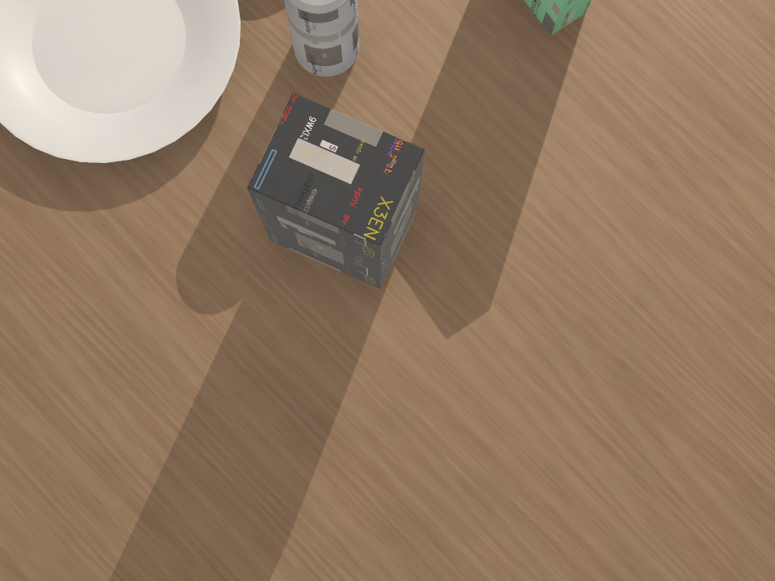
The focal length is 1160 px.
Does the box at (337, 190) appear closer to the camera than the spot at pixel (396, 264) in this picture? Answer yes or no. yes
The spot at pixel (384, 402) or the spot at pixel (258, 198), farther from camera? the spot at pixel (384, 402)
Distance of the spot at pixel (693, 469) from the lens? 890 mm
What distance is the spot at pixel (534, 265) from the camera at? 916 mm
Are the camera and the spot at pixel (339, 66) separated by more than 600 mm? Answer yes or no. yes
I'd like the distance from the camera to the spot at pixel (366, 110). 937 mm
